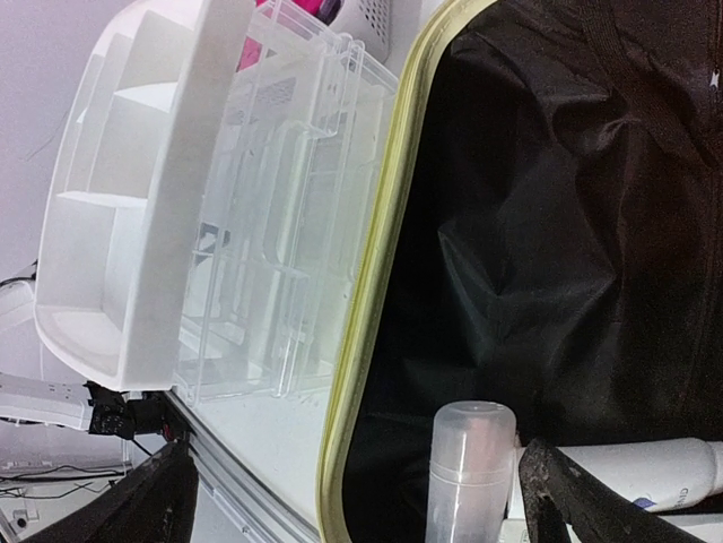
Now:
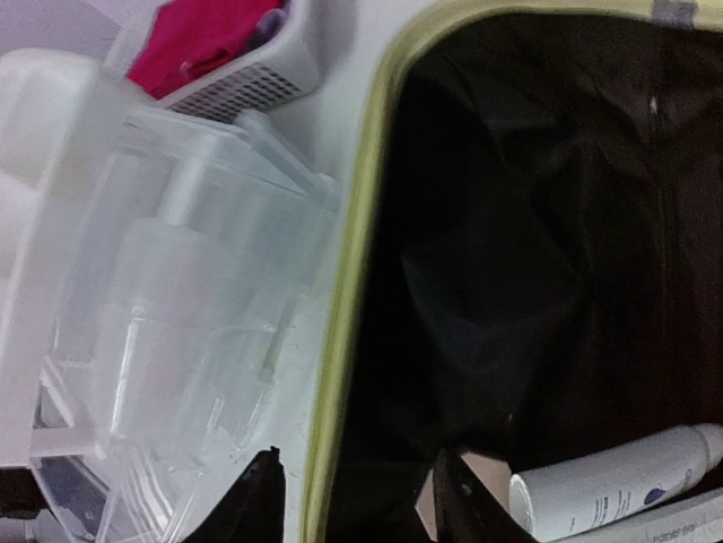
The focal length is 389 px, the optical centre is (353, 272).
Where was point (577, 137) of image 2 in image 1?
[627, 116]
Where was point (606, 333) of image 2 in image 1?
[630, 326]
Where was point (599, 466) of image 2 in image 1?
[592, 459]
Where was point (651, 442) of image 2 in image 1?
[654, 447]
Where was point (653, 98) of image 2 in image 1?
[714, 75]
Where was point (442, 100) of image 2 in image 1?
[486, 78]
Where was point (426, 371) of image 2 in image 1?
[455, 338]
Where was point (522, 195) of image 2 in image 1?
[566, 174]
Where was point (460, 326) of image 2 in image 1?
[490, 299]
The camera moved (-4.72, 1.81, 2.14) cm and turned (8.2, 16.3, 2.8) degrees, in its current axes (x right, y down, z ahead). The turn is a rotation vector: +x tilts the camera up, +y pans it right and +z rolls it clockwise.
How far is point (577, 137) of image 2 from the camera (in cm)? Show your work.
Same point in image 1: (627, 116)
Lens distortion: too large to triangulate
Depth by eye ≈ 23.4 cm
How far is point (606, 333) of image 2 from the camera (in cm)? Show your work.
Same point in image 1: (630, 326)
Lens distortion: too large to triangulate
Depth by eye ≈ 20.4 cm
